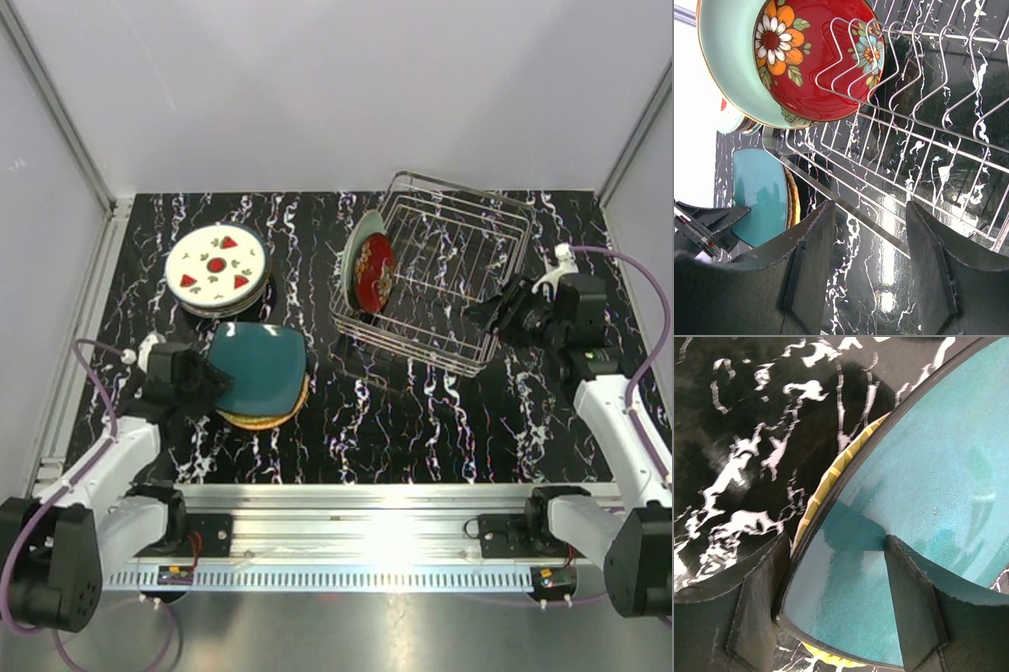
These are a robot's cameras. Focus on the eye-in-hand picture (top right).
- lateral correction for the mint-green plate seen at (723,56): left
- fingertip-to-red flowered plate seen at (814,63) lateral offset: left 6.8 centimetres
- end effector to the mint-green plate seen at (723,56) axial: 18.9 centimetres
